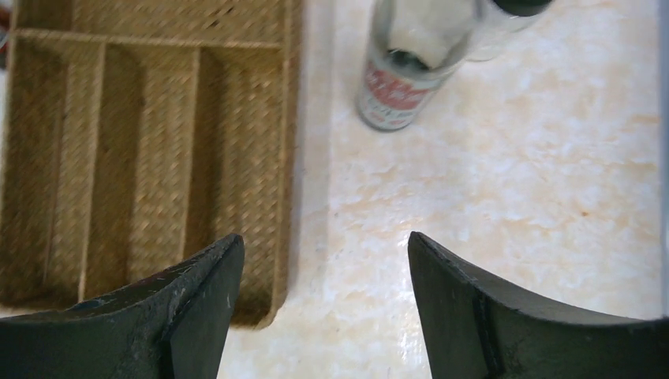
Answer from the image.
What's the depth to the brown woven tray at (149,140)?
36.0 centimetres
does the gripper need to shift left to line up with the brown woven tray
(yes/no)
Yes
